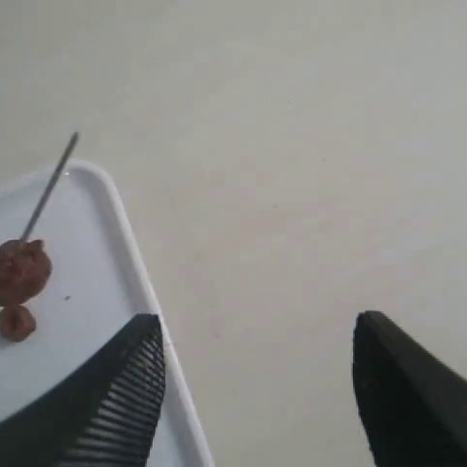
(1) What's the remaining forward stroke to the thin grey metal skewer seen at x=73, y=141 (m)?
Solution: 0.247 m
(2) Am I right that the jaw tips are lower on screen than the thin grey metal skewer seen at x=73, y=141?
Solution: Yes
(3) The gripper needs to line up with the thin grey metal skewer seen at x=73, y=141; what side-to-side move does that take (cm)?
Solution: Left 13.0 cm
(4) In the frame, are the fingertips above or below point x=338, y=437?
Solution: Above
